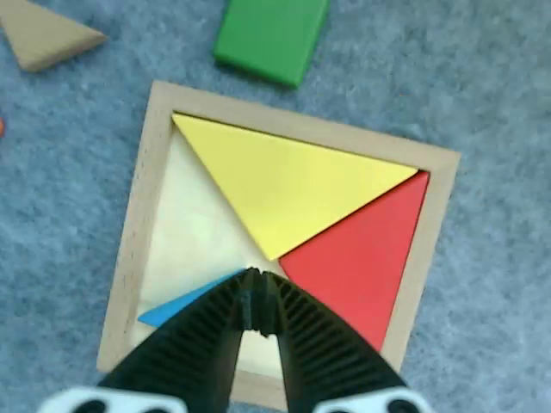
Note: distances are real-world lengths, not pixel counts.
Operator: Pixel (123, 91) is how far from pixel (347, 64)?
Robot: about 3.5 inches
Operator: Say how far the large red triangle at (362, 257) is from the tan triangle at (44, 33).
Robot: about 5.8 inches
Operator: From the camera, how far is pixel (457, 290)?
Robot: about 6.5 inches
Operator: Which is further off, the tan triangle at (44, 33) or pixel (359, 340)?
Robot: the tan triangle at (44, 33)
